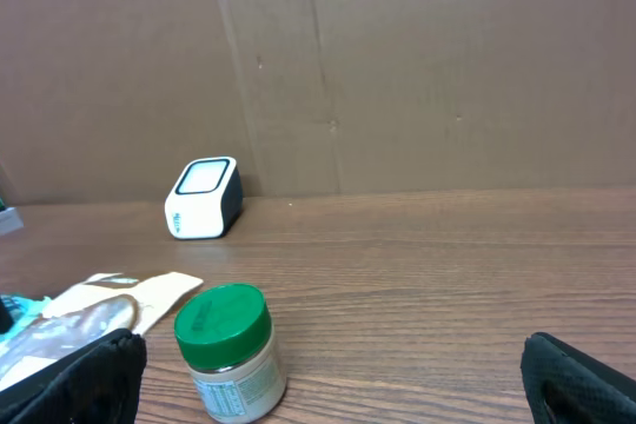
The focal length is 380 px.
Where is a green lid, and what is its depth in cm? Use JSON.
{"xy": [222, 324], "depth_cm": 26.3}
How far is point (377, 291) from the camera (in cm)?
40.8
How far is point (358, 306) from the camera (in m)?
0.390
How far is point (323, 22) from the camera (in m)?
0.547
